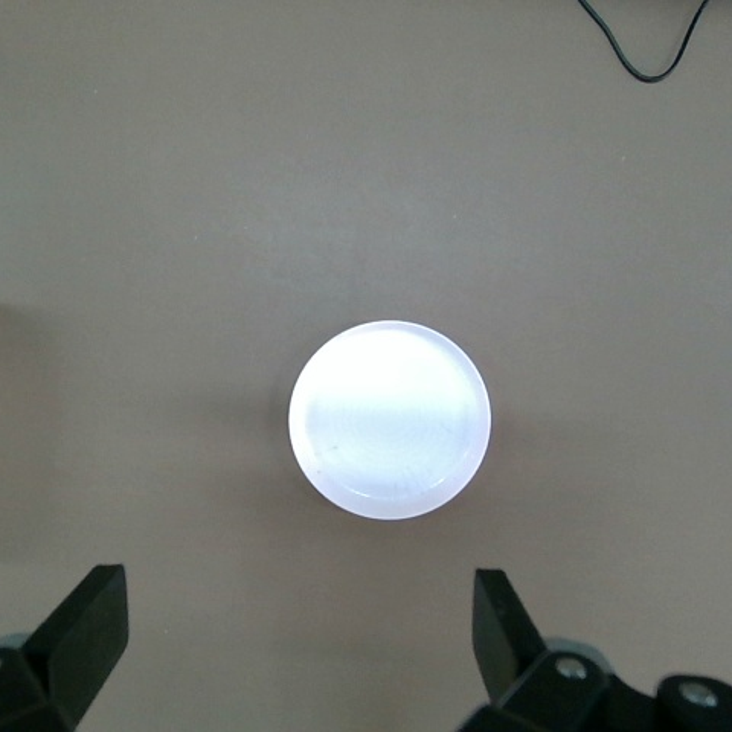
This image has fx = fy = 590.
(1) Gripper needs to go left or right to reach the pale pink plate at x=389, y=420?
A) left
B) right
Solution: B)
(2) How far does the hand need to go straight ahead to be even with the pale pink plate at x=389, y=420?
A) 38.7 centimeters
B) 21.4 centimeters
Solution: A)
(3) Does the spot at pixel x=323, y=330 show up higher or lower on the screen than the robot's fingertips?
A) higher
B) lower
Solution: A)
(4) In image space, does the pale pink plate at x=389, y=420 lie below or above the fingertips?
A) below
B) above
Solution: B)
